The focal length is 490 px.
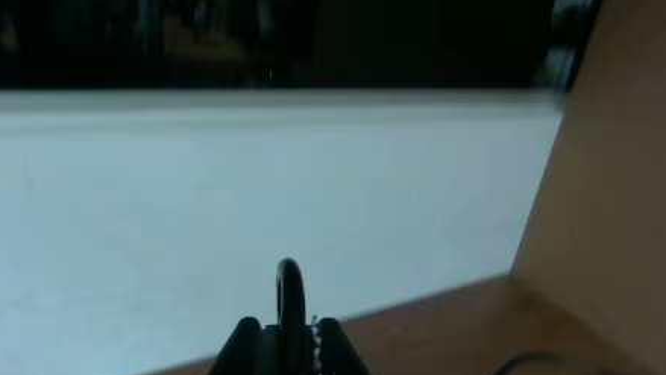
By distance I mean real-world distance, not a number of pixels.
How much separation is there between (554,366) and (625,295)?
0.19 m

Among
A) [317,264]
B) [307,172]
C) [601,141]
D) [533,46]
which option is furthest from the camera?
[533,46]

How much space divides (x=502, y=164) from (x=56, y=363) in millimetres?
769

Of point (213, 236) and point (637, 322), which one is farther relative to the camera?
point (637, 322)

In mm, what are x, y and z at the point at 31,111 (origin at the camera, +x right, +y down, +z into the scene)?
(-291, -73, 448)

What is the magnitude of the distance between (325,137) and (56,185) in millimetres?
331

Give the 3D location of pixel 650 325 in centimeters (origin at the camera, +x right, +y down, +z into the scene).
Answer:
(53.1, 23.2, 88.0)

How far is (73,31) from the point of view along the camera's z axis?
54.6 centimetres

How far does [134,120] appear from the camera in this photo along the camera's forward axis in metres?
0.50

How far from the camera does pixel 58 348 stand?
1.848ft

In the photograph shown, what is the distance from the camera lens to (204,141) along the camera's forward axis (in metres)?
0.56

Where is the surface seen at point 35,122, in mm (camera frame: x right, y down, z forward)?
(-287, -63, 448)

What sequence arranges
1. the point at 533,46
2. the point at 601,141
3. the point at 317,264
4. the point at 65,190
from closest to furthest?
the point at 65,190
the point at 317,264
the point at 601,141
the point at 533,46

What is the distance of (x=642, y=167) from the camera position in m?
0.86

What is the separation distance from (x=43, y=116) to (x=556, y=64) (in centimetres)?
96.0

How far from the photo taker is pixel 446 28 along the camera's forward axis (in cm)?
86.0

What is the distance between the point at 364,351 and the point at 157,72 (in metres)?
0.52

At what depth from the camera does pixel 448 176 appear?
84.4 centimetres

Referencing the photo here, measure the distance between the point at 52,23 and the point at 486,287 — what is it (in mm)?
894

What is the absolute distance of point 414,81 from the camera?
34.12 inches

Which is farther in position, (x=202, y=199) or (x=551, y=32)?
(x=551, y=32)

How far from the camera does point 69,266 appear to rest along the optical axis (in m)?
0.53

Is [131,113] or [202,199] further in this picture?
[202,199]
